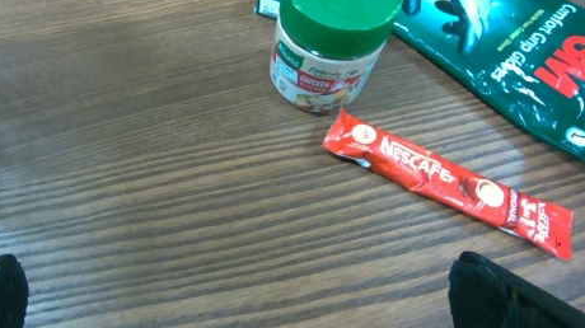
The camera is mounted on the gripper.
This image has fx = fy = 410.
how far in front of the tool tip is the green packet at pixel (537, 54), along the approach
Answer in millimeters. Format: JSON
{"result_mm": 222}

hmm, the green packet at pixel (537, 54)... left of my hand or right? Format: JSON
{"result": "right"}

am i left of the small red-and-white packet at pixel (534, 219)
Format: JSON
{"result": true}

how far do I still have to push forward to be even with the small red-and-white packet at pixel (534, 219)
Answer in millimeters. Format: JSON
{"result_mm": 125}

